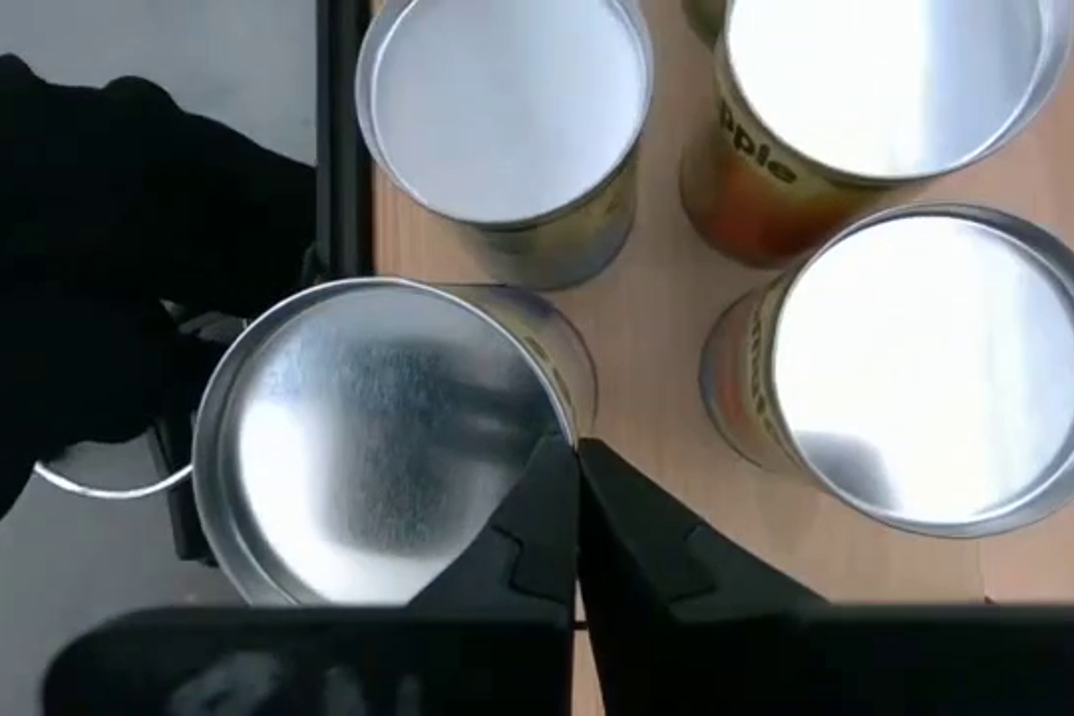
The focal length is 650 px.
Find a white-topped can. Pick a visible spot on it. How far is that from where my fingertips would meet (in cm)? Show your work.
Where the fingertips would meet: pixel (586, 467), depth: about 10.9 cm
White-topped can: pixel (504, 82), depth: about 15.4 cm
Ahead = object depth - fingertip depth = 15.4 - 10.9 = 4.5 cm
Right of the fingertips: about -1.5 cm
Down from the fingertips: about -8.5 cm
Distance = sqrt(ahead^2 + right^2 + down^2) = sqrt(4.5^2 + (-1.5)^2 + (-8.5)^2) = 9.7 cm
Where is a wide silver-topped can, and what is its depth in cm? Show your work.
Location: (917, 374)
Edge pixels: (859, 509), (994, 212)
Size in pixels = sqrt((994 - 859)^2 + (509 - 212)^2) = 326 px
Real size: about 6.8 cm
Depth = focal length * real size / size in pixels = 650 * 6.8 / 326 = 13.6 cm
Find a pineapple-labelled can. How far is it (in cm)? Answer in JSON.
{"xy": [856, 110], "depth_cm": 13.7}
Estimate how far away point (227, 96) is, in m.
1.108
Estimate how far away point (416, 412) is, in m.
0.114
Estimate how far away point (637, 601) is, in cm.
6.9
